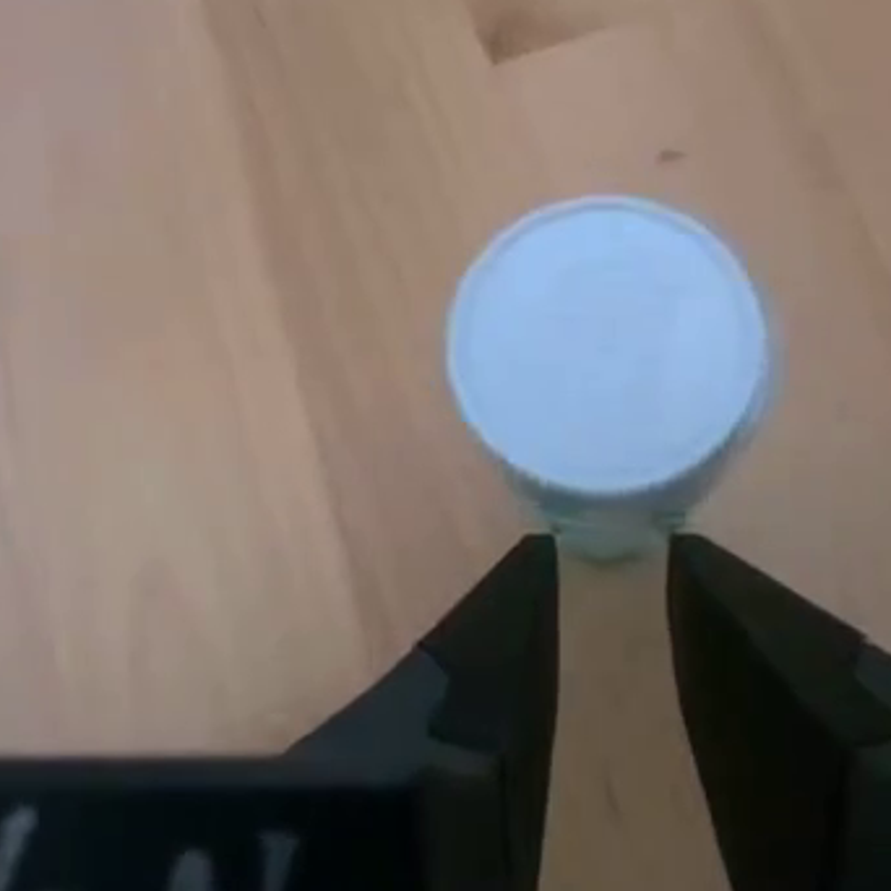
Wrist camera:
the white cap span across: 1.0 in.
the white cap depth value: 2.8 in.
